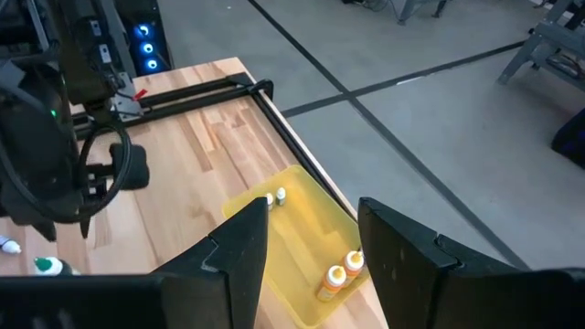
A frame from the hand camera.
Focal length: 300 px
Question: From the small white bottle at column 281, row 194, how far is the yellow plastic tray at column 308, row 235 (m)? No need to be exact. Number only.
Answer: 0.10

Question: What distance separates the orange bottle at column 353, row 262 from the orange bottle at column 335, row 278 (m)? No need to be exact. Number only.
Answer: 0.04

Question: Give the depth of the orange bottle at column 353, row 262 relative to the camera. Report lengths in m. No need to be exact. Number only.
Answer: 0.46

